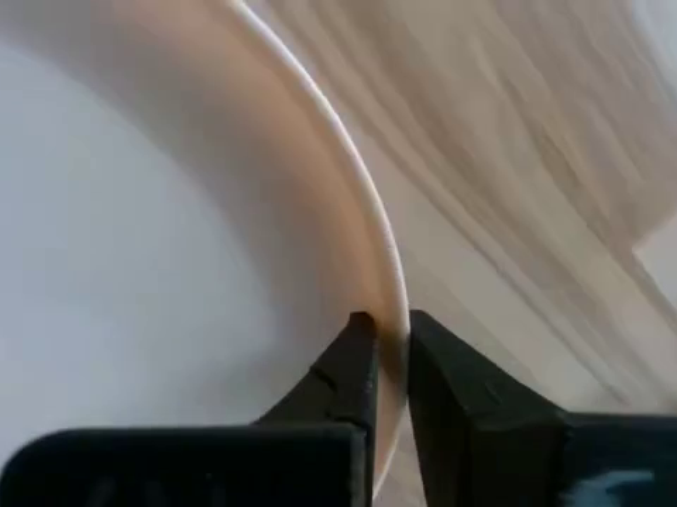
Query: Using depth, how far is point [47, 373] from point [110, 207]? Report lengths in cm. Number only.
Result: 4
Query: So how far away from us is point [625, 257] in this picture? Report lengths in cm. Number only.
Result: 13
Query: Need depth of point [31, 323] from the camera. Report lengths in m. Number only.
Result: 0.10
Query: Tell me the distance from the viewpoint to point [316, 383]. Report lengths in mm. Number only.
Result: 70
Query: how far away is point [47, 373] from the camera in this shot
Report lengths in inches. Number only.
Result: 4
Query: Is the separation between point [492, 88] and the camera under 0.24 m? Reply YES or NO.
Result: YES
